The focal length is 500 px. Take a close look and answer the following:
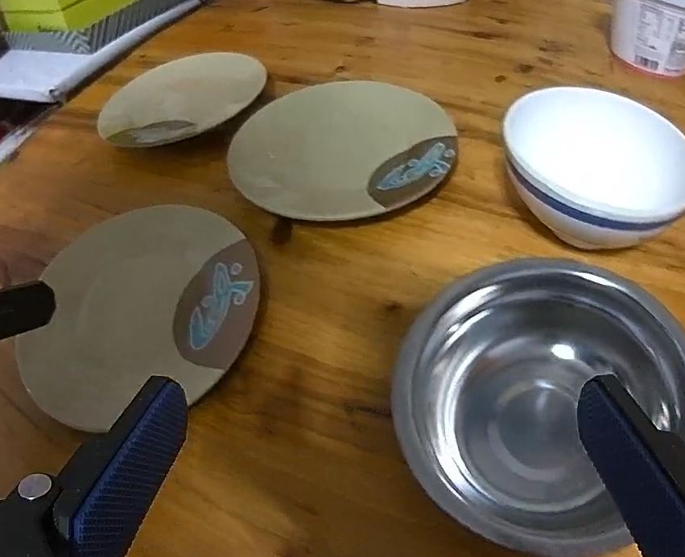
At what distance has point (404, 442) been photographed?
0.164m

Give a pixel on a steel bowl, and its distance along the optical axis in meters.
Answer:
(550, 402), 0.199 meters

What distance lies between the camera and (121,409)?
21.5 centimetres

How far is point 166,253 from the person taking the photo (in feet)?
0.921

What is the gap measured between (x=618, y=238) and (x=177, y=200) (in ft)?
0.883

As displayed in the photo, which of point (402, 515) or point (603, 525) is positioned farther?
point (402, 515)

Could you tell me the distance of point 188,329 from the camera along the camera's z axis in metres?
0.247

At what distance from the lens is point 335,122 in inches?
13.31

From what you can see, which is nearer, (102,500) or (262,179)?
(102,500)

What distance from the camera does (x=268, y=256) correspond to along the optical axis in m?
0.279

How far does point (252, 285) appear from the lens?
0.817 ft

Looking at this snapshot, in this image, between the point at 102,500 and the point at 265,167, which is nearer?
the point at 102,500

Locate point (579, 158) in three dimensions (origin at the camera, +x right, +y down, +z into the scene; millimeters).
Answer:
(134, -67, 253)

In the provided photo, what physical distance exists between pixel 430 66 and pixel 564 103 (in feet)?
0.585

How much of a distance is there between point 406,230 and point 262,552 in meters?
0.187

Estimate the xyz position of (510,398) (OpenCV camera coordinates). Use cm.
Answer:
(7.2, 5.3, 20.1)

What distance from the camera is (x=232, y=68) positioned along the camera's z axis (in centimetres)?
40.2

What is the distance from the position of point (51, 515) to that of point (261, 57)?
45.6cm
